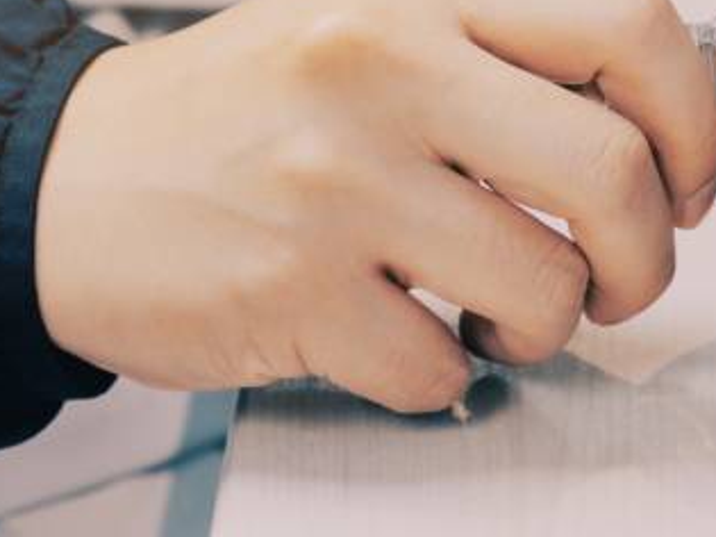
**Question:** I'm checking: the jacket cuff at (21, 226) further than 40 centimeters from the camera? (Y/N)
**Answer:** Y

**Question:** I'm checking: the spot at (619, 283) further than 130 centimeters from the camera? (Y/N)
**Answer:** N

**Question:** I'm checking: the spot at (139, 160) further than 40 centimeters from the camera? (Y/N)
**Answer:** Y

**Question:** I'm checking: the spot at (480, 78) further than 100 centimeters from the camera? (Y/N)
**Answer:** N

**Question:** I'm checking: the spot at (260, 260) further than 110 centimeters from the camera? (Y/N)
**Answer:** N

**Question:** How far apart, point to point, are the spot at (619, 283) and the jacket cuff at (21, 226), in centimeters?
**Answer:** 13.0

